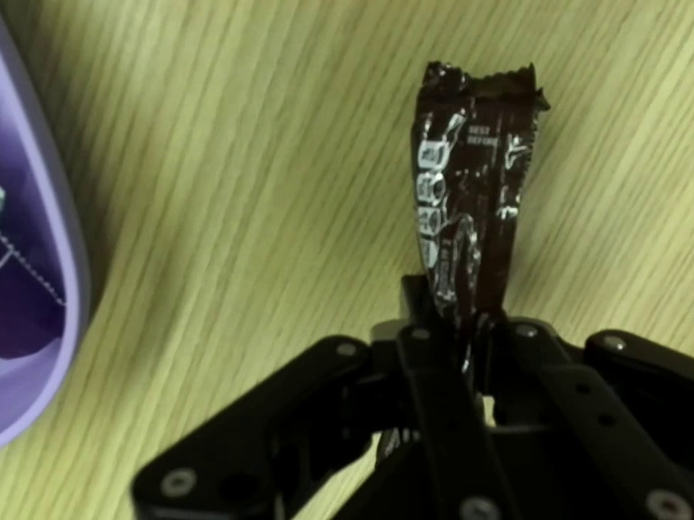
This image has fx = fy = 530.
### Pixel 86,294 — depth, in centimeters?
15.4 centimeters

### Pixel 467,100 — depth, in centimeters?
12.6 centimeters

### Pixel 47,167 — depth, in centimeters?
14.0 centimeters

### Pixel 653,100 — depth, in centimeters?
16.1 centimeters

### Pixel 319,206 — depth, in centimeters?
17.0 centimeters

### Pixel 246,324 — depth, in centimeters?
18.1 centimeters

